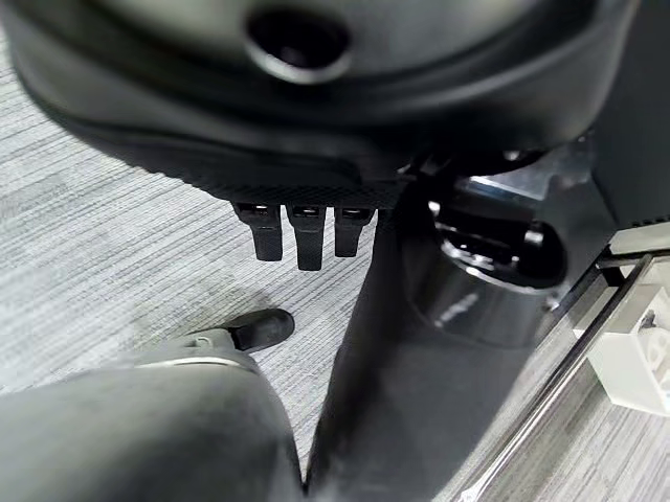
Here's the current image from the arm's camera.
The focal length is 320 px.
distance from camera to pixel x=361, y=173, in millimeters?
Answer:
Close to 68mm.
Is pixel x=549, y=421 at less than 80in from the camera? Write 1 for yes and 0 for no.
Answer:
1
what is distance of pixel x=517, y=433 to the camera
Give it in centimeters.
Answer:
The camera is 52.5cm from pixel x=517, y=433.
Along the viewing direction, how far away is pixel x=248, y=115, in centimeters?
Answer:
Approximately 5.5cm.
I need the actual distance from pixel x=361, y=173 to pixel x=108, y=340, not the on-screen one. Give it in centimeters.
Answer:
roughly 59.6cm
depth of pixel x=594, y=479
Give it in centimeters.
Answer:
It's about 89.2cm away.
